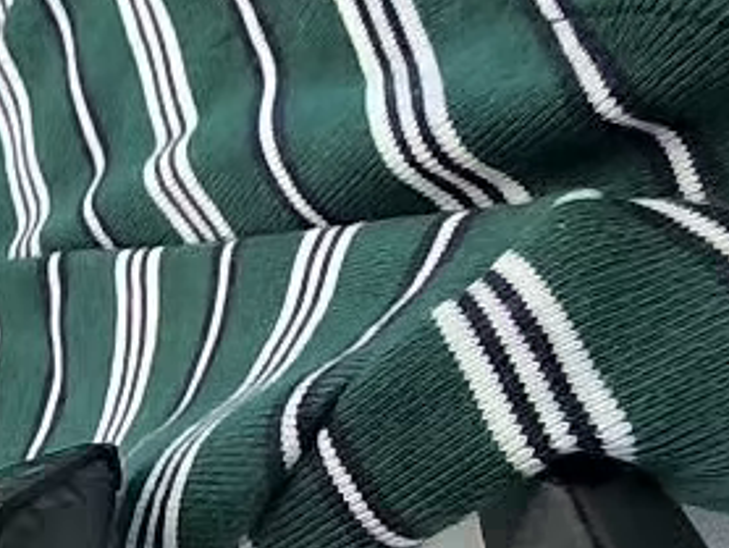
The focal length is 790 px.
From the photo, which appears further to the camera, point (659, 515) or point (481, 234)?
point (481, 234)

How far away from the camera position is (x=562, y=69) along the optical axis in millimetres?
99

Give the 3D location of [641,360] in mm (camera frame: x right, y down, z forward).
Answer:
(24, 8, 75)

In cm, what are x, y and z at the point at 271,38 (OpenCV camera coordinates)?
(-1.5, -3.6, 13.4)

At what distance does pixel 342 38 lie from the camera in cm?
12.6

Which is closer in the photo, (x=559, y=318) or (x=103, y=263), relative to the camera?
(x=559, y=318)

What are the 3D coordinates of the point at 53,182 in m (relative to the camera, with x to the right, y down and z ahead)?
(-0.062, -0.019, 0.156)

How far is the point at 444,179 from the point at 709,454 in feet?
0.16

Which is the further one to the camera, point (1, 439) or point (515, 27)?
point (1, 439)

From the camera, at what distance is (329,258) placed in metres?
0.11

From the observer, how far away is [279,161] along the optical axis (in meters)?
0.12

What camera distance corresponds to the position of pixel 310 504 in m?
0.08

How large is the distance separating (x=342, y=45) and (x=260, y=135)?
0.055ft

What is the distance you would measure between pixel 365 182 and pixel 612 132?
0.104ft

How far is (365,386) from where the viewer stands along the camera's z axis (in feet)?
0.26

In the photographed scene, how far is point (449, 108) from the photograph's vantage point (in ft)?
0.35

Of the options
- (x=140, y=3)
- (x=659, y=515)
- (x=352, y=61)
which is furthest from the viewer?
(x=140, y=3)

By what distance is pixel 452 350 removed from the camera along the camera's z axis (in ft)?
0.25

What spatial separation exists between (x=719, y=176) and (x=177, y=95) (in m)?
0.09

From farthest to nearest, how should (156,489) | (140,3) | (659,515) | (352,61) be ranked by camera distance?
(140,3) > (352,61) > (156,489) > (659,515)

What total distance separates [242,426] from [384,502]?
0.02m

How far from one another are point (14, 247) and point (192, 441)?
9.0 centimetres

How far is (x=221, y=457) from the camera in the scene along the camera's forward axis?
0.276ft
